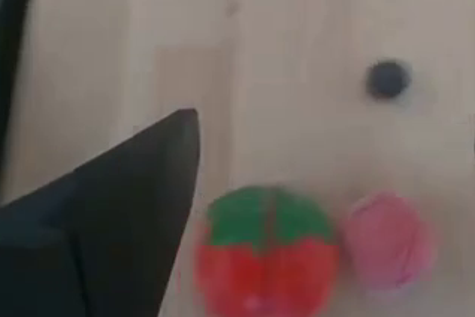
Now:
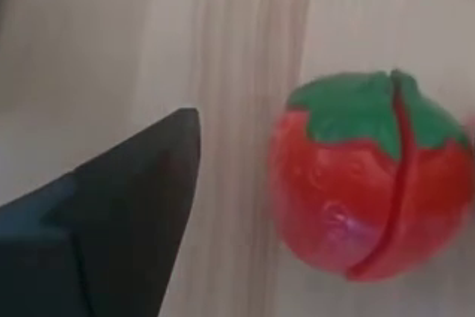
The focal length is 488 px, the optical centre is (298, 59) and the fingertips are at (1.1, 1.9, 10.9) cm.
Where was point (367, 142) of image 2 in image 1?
[245, 244]
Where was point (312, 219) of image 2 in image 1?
[215, 299]
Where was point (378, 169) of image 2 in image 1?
[253, 262]
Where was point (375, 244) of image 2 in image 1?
[258, 315]
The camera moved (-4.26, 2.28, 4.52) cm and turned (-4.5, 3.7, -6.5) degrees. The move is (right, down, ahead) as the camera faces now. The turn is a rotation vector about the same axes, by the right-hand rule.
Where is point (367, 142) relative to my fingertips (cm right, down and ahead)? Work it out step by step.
Match in image 1: (245, 244)
Lens distortion: small
Without the rotation = (245, 244) rotated by (4.5, -3.7, 6.5) degrees = (196, 194)
Shift in x = 196 - 367 = -171 px
Pixels from centre = 196 - 298 = -102 px
Depth = (focal length · move right - pixels from centre · move ahead) / shift = (488 · (-4.26) - (-102) · 4.52) / (-171) = (-2078.88 - (-461.04)) / (-171) = -1617.84 / (-171) = 9.5 cm
Right of the camera = (x - centre x) · depth / focal length = (367 - 298) · 9.5 / 488 = 1.3 cm
Down from the camera = (y - centre y) · depth / focal length = (142 - 59) · 9.5 / 488 = 1.6 cm
Offset = (right, down, depth) - fingertips = (1.3, 1.6, 9.5) - (1.1, 1.9, 10.9) = (0.2, -0.3, -1.4) cm
Is that point where the fingertips would close? yes
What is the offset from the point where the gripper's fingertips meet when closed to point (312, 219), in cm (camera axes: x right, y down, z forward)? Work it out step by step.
Match in image 1: (215, 299)
Lens distortion: small
Without the rotation = (215, 299) rotated by (4.5, -3.7, 6.5) degrees = (161, 244)
Shift in x = 161 - 312 = -151 px
Pixels from centre = 161 - 298 = -137 px
Depth = (focal length · move right - pixels from centre · move ahead) / shift = (488 · (-4.26) - (-137) · 4.52) / (-151) = (-2078.88 - (-619.24)) / (-151) = -1459.64 / (-151) = 9.7 cm
Right of the camera = (x - centre x) · depth / focal length = (312 - 298) · 9.7 / 488 = 0.3 cm
Down from the camera = (y - centre y) · depth / focal length = (219 - 59) · 9.7 / 488 = 3.2 cm
Offset = (right, down, depth) - fingertips = (0.3, 3.2, 9.7) - (1.1, 1.9, 10.9) = (-0.8, 1.3, -1.2) cm
Is that point where the fingertips would close? yes
